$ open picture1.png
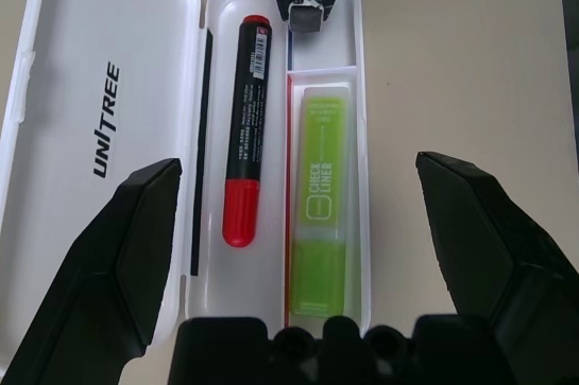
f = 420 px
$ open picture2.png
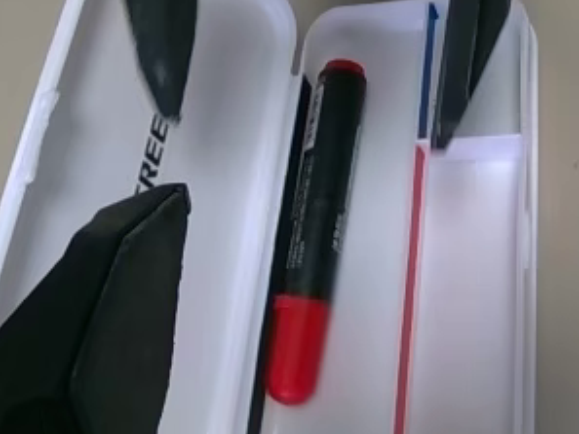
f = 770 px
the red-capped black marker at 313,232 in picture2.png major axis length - 12.4 cm.
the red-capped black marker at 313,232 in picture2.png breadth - 1.7 cm.
